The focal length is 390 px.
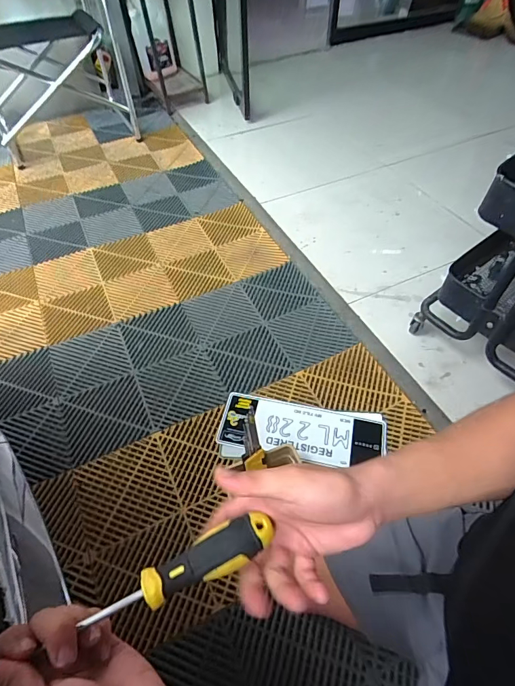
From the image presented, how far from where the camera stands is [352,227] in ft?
4.37

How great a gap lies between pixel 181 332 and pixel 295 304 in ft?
1.13

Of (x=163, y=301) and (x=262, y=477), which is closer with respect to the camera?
(x=262, y=477)

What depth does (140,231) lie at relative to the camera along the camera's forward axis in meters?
1.41

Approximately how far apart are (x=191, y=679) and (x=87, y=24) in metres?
2.06

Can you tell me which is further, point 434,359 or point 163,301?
point 163,301

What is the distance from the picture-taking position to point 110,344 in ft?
3.59

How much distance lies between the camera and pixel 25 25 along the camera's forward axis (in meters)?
1.64

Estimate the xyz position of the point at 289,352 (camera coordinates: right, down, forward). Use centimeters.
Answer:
(8.6, 2.6, 105.4)

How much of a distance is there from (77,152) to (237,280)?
1.09 meters

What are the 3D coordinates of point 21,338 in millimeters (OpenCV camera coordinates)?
(-665, -13, 1101)

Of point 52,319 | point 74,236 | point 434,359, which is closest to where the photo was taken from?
point 434,359

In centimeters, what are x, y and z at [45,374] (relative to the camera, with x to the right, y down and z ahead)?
(-55.6, 8.2, 102.4)

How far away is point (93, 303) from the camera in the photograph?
118.8cm

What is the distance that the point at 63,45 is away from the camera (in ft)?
5.23

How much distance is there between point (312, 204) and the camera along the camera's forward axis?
1410mm

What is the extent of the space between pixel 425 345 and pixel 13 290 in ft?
4.04

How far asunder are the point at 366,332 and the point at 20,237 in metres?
1.23

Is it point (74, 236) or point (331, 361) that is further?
point (74, 236)

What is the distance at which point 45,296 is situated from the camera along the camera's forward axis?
1199mm

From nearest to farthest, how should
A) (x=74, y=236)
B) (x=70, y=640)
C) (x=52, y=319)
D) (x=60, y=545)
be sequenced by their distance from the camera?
(x=70, y=640), (x=60, y=545), (x=52, y=319), (x=74, y=236)

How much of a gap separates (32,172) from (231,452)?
1.51m

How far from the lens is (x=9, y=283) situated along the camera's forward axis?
122.9 centimetres
